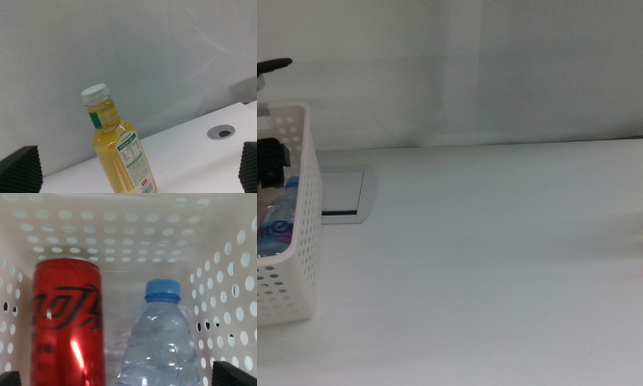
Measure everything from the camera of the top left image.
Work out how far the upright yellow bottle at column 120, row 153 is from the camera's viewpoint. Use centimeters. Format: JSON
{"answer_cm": 34.6}
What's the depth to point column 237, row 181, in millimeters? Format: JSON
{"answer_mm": 366}
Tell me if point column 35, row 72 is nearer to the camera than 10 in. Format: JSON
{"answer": false}
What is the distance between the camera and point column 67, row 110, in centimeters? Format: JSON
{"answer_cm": 57.0}
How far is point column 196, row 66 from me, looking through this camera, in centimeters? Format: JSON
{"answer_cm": 61.2}
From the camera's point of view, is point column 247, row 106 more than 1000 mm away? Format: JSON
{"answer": false}
